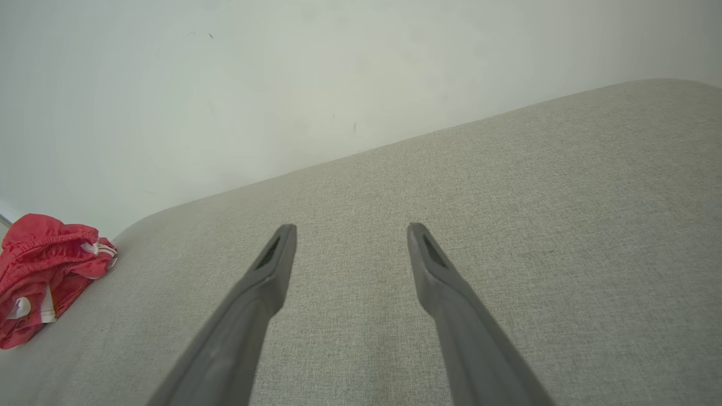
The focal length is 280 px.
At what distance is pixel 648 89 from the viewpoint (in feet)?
1.07

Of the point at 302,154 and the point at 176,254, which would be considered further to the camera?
the point at 302,154

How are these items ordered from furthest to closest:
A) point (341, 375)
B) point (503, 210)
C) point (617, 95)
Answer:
point (617, 95) → point (503, 210) → point (341, 375)

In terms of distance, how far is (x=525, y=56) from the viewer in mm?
455

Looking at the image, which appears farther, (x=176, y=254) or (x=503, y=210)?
(x=176, y=254)

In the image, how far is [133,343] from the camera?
26.8 centimetres

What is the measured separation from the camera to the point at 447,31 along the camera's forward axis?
44.6 cm

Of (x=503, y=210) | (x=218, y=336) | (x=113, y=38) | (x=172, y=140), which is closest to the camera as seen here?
(x=218, y=336)

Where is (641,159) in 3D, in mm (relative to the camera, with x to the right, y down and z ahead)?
(249, -37, 232)

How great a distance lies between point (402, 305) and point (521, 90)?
0.47 meters

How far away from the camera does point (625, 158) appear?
0.24 metres

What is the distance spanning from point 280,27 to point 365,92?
0.588ft

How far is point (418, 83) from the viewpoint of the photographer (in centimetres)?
49.7

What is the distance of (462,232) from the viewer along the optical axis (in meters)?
0.23

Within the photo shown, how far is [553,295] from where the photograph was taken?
0.17 meters

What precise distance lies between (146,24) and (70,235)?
0.38 meters

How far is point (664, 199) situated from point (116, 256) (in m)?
0.69

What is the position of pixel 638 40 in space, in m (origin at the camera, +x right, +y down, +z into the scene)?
(0.457, -0.264, 0.421)

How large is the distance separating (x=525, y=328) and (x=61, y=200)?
3.620 ft

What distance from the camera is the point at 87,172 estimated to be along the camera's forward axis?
673 mm

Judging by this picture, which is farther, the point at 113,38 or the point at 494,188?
the point at 113,38

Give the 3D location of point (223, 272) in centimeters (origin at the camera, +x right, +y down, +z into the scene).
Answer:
(-14.8, 7.8, 29.8)

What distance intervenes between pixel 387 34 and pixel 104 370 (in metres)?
0.57
